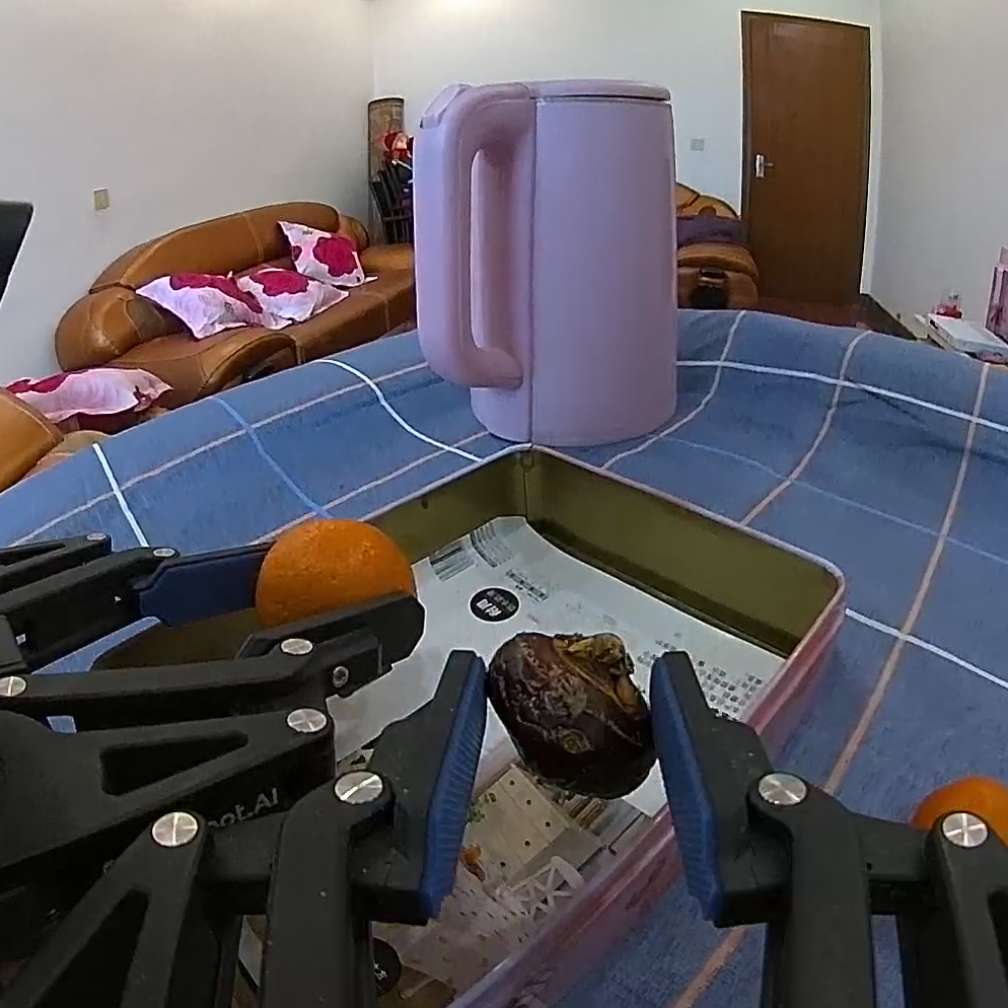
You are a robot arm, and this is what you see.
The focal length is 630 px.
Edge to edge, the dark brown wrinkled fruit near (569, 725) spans 2.6cm.
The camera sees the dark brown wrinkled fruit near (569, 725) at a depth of 10.7cm.
